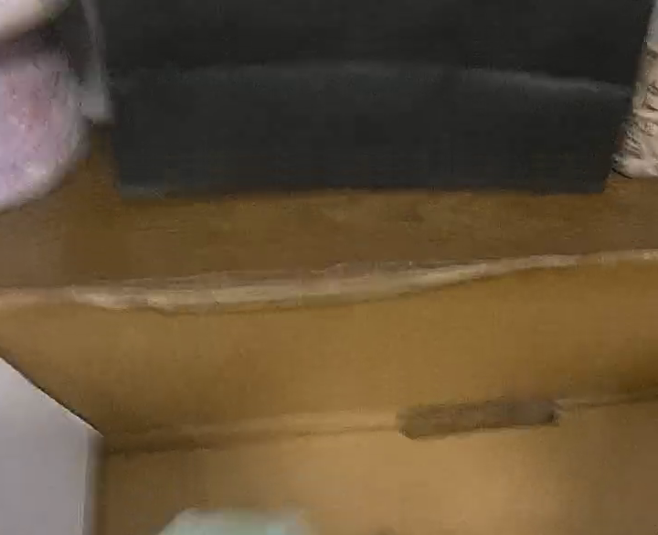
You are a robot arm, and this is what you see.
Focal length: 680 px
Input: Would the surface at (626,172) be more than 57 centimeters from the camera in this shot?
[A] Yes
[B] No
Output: B
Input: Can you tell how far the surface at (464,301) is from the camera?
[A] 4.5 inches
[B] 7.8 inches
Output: B
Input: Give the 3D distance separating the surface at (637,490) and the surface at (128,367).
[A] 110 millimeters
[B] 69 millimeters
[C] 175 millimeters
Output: C
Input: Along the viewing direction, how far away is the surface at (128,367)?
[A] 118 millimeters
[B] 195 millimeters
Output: B
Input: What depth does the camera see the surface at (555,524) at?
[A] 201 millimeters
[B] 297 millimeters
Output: A
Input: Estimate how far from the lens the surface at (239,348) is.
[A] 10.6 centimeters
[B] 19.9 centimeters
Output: B
